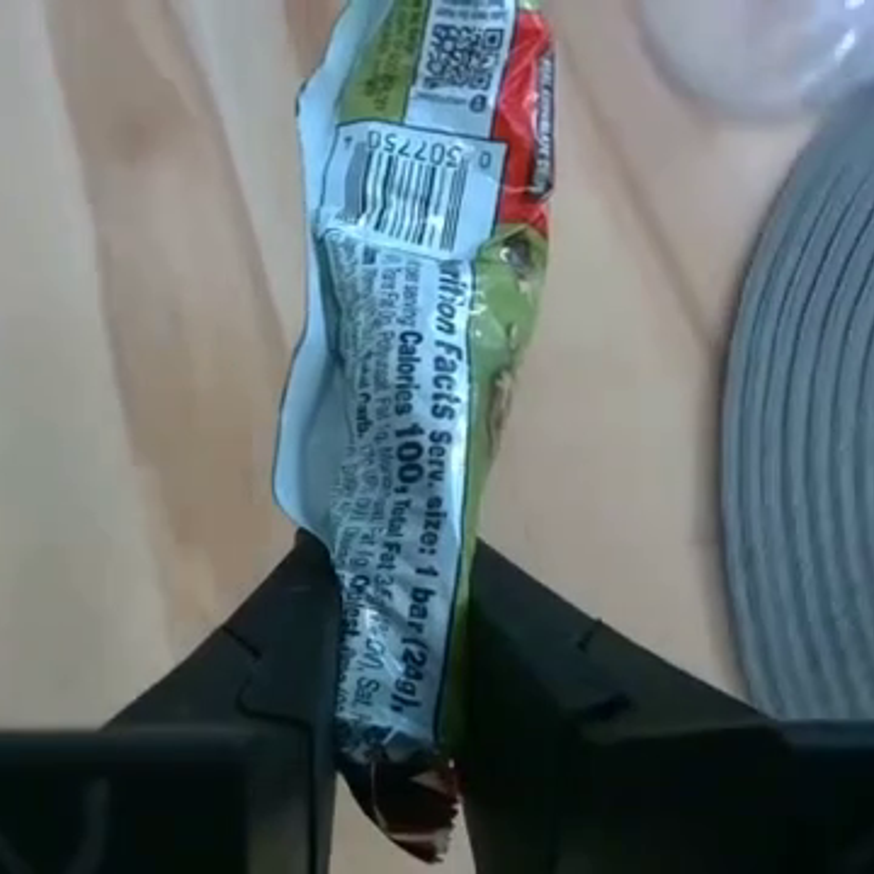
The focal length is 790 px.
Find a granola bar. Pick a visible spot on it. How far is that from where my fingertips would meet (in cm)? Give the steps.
Where the fingertips would meet: at (402, 567), depth ≈ 10.9 cm
Granola bar: at (404, 365), depth ≈ 9.4 cm
Forward = object depth − fingertip depth = 9.4 − 10.9 = -1.5 cm
Right of the fingertips ≈ -0.1 cm
Down from the fingertips ≈ -2.6 cm
Straight-line distance = √(forward² + right² + down²) = √((-1.5)² + (-0.1)² + (-2.6)²) = 3.0 cm
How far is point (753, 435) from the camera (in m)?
0.18
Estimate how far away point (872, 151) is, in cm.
20.6
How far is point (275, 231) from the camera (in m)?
0.21
